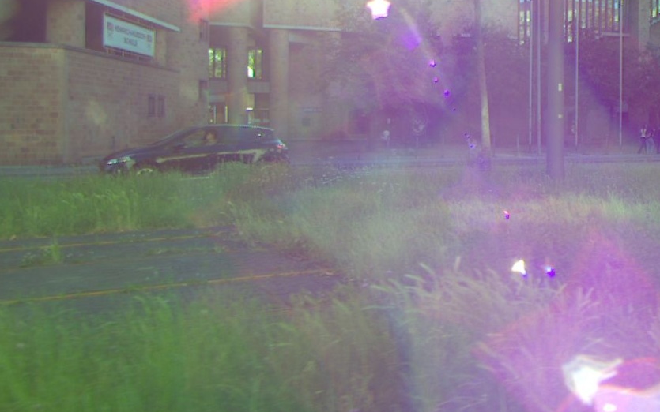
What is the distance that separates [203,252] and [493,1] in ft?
172

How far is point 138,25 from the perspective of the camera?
120 feet

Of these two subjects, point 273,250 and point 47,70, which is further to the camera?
point 47,70

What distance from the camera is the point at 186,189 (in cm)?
1327

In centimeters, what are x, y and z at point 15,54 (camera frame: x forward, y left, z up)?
(2910, 1084, 520)

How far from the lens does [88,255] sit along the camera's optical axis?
8806 mm

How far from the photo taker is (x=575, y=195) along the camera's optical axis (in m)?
12.3

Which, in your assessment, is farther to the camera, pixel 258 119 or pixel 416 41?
pixel 258 119

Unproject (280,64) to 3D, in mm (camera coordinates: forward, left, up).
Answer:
(55344, 3335, 9611)

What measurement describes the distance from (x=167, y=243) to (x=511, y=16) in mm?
52290

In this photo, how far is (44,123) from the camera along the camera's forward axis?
2949cm

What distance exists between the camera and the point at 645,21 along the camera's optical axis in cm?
6290

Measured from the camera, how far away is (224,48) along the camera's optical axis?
54951mm

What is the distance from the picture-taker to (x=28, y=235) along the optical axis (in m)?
10.4

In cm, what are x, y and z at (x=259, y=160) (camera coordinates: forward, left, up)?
(1439, 121, 81)

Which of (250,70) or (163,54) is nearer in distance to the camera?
(163,54)

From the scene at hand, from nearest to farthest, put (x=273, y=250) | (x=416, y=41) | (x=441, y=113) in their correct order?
(x=273, y=250)
(x=416, y=41)
(x=441, y=113)

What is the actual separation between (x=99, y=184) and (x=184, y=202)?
128 cm

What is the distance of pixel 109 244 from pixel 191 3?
36.7 metres

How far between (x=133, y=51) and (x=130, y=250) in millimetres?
28404

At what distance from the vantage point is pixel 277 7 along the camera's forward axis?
54651 mm

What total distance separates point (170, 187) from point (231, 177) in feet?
3.34

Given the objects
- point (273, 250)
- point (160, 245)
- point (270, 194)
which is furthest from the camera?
point (270, 194)
